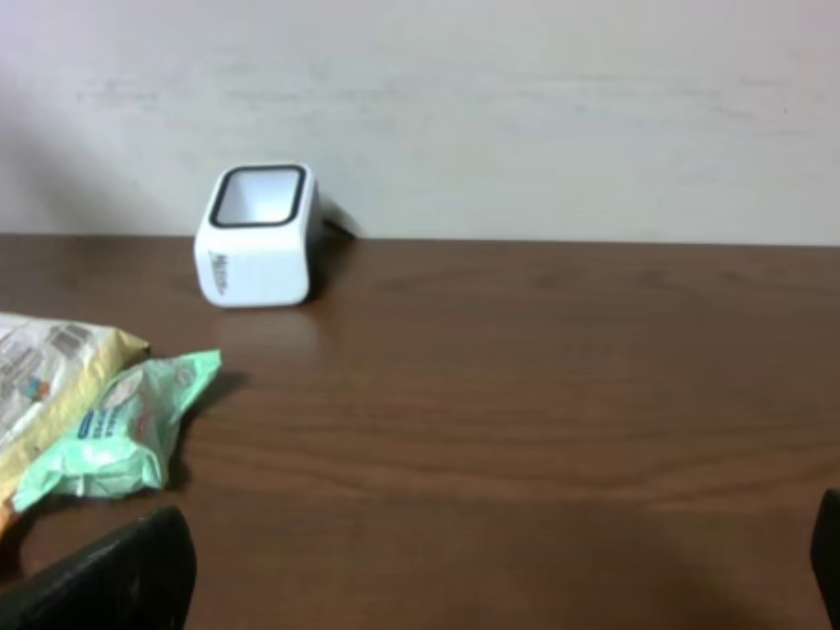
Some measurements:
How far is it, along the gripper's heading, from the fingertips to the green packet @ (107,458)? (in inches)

7.0 in

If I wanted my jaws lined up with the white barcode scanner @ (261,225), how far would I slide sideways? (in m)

left 0.184 m

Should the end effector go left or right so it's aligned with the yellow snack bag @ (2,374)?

left

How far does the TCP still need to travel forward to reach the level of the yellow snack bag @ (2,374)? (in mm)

217 mm

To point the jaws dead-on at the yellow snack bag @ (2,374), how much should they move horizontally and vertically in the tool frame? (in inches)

left 10.6 in, down 3.4 in

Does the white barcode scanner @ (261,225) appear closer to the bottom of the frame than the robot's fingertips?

no

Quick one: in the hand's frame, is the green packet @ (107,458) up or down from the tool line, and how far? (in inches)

down 4.4 in

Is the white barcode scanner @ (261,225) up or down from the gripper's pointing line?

down

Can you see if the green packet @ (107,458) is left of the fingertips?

yes

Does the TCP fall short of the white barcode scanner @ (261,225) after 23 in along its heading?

no

